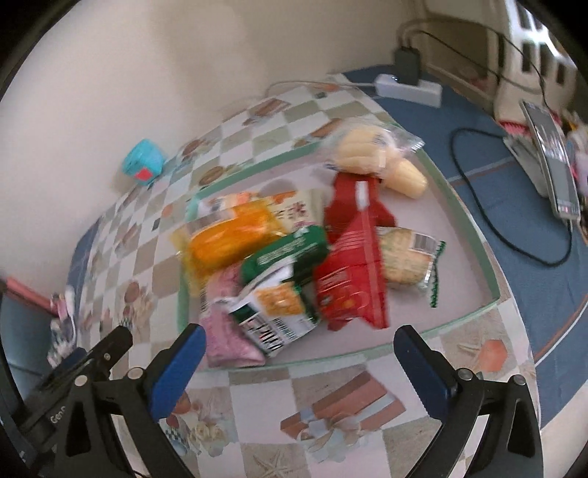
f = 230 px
The round cracker pack at x=408, y=257 is at a depth of 169mm.
The distance between the lens and the green packet at x=283, y=279 is 153mm.
Of the red bag at x=353, y=276 and the red box at x=353, y=199, the one nearer the lens is the red bag.
The actual distance between the pale pastry bag at x=371, y=154 and the red bag at x=353, y=276 is close to 118mm.
The pale pastry bag at x=371, y=154 appears at a camera distance of 179mm.
A string stretched from the green packet at x=283, y=279 to the round cracker pack at x=408, y=257 would measure 102mm.
Looking through the camera, the point at x=153, y=270 is about 308mm away.
